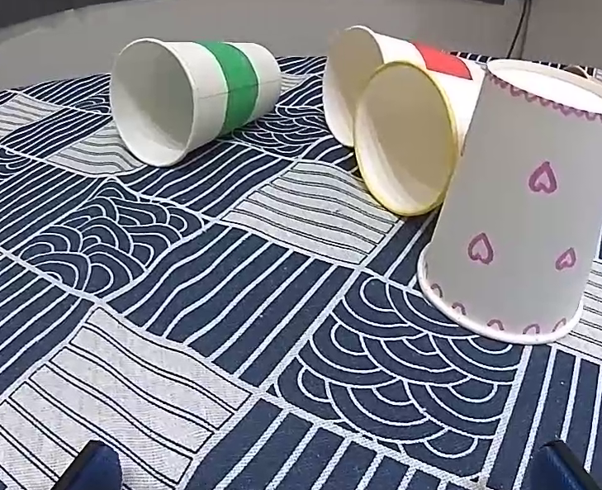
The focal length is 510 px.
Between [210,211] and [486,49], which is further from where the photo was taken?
[486,49]

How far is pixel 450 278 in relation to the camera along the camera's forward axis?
0.609ft

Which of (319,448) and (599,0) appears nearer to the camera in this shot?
(319,448)

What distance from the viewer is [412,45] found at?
0.284 meters

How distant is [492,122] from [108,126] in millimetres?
270

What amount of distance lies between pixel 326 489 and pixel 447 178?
0.462 ft

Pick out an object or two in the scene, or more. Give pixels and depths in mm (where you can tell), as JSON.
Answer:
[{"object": "yellow-rimmed cup", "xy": [404, 136], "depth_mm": 244}, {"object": "tabletop", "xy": [177, 361], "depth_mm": 166}, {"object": "green-banded cup", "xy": [192, 109]}]

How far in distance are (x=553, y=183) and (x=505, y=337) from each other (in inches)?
2.45

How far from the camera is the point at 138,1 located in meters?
0.888

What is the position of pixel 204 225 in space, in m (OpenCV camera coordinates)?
(-0.045, -0.009, 0.235)

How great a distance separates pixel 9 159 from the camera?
0.986ft

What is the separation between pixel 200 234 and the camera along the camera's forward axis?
22.9 cm

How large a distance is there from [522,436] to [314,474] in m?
0.068

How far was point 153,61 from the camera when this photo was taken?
0.272 metres

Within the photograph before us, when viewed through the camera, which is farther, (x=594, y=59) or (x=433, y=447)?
(x=594, y=59)

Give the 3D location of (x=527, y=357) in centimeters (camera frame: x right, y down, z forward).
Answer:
(8.4, 4.0, 17.2)

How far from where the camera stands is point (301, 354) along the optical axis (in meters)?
0.172

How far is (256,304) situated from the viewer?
19.1 cm
